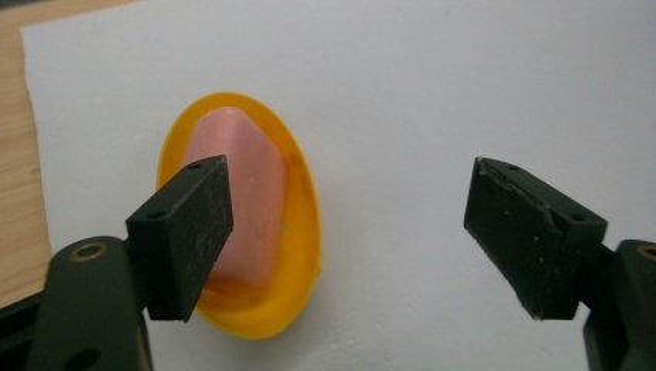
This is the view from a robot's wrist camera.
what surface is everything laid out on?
A white sheet that looks like paper, with a light wood surface showing at the left edge.

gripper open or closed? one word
Open

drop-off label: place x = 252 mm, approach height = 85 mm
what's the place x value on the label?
252 mm

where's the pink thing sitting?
in the yellow-orange dish

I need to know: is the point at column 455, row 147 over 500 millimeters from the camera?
No

